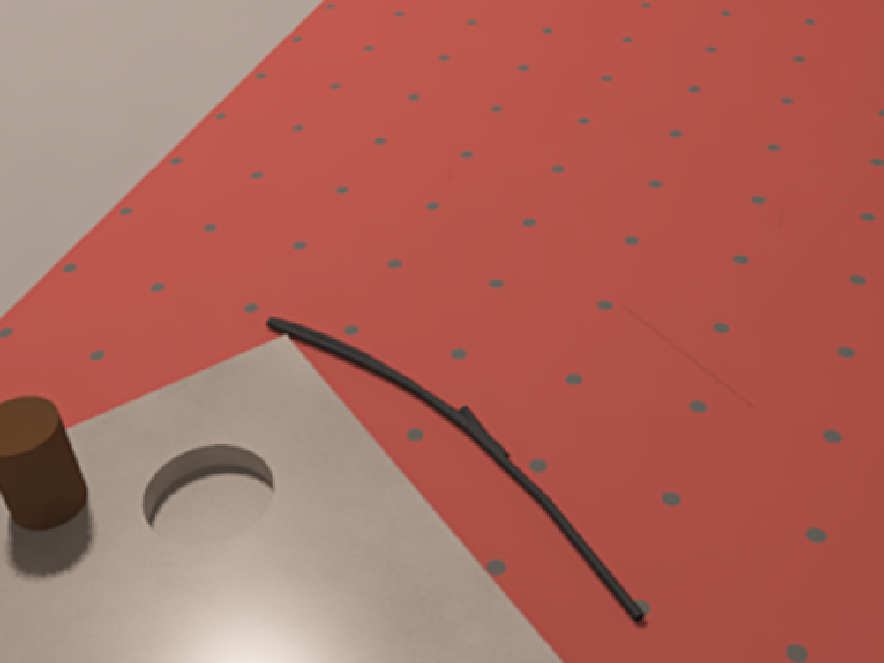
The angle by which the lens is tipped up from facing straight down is 49°.
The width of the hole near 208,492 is 4 centimetres.
